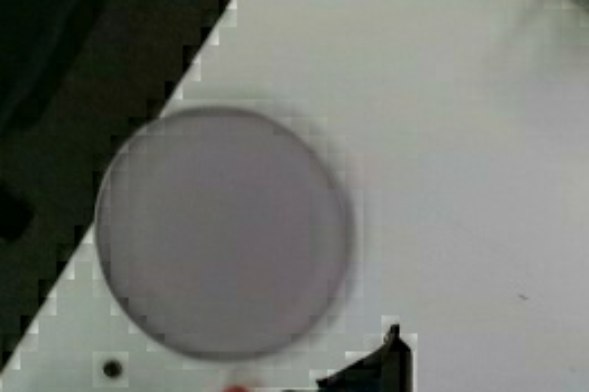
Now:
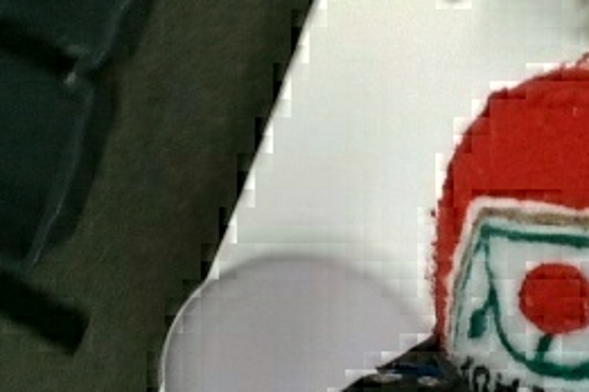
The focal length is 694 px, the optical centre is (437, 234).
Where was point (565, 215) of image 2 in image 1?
out of view
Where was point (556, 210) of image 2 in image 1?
out of view
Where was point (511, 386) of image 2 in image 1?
out of view
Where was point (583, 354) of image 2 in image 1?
out of view
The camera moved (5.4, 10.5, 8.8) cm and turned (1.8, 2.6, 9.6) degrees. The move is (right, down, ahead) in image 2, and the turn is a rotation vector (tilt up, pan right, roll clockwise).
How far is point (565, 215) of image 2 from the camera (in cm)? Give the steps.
Match in image 1: out of view, so can't triangulate
Depth by eye ≈ 12.7 cm
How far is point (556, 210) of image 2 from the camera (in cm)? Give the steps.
Match in image 1: out of view, so can't triangulate
Depth by eye ≈ 12.7 cm
